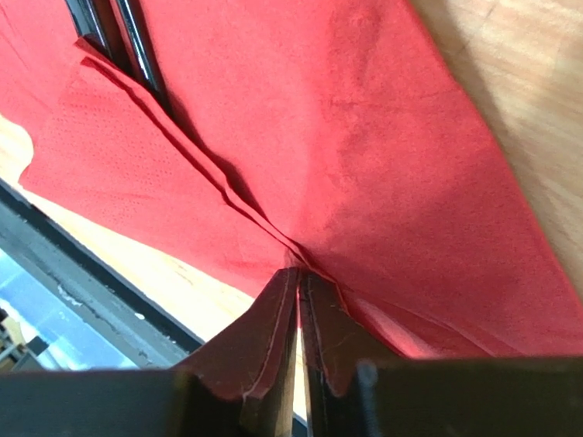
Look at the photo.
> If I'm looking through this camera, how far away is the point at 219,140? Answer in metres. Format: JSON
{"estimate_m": 0.131}
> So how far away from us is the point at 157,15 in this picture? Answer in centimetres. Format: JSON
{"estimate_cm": 11.4}
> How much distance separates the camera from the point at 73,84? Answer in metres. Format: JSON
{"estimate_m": 0.151}
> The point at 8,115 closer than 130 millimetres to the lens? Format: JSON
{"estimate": false}
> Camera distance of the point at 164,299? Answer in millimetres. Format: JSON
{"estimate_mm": 266}
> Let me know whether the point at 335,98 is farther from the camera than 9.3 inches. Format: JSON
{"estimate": false}
